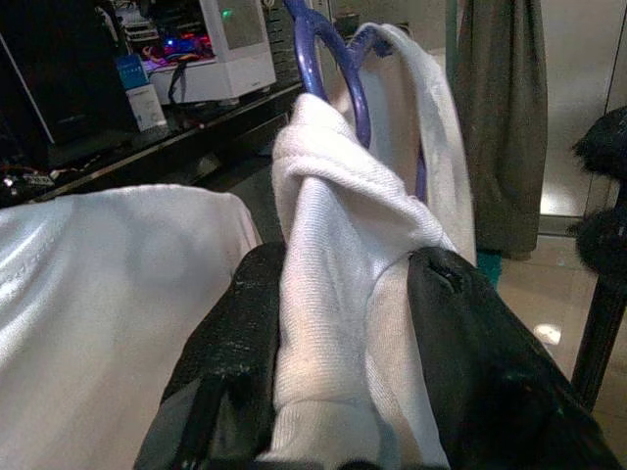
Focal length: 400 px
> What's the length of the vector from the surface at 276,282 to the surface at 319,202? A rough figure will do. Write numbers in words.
Two centimetres.
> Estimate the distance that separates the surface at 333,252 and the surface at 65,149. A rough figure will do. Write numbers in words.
Seventy-six centimetres.
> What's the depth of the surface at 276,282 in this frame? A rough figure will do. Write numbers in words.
Seven centimetres.
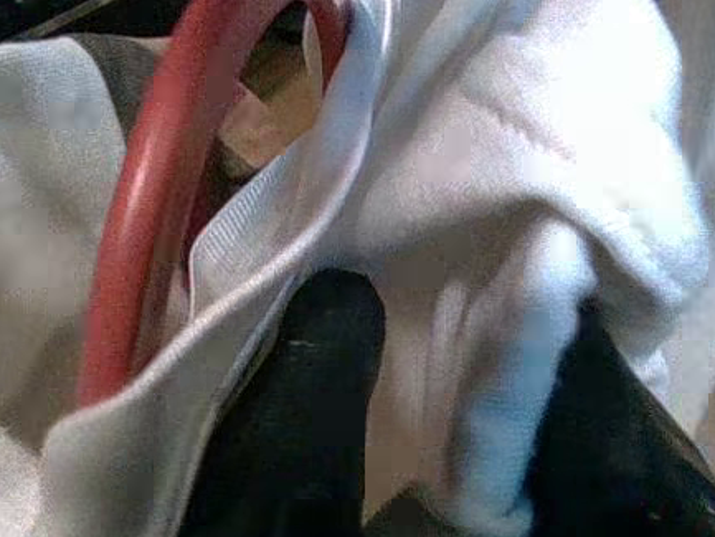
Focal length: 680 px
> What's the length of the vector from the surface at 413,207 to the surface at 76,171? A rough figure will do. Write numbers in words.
Seven centimetres.
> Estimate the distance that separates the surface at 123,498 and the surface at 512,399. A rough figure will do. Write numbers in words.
Four centimetres.
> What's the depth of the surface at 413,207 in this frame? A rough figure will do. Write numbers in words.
Eight centimetres.
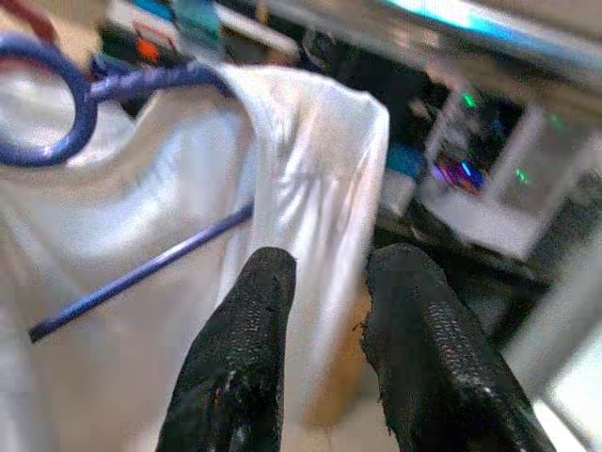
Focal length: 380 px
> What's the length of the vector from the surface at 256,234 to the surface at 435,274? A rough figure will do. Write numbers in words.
Twelve centimetres.
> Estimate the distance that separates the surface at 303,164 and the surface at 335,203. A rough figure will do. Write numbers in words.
Three centimetres.
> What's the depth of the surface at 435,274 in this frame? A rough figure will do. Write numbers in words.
Eight centimetres.
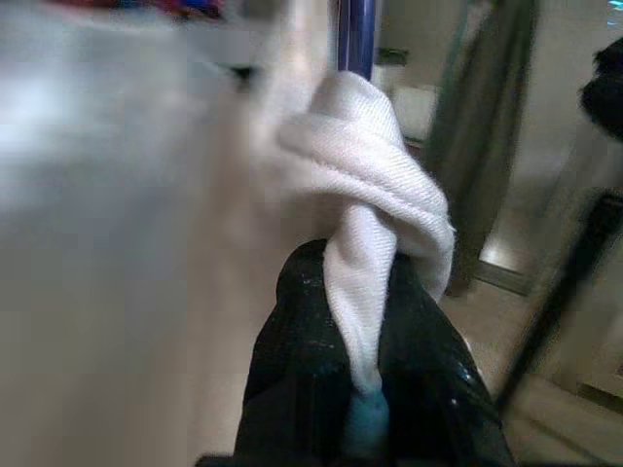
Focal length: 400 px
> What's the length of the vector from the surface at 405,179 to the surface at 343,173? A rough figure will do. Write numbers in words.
One centimetre.
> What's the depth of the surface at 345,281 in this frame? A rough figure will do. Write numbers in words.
Six centimetres.
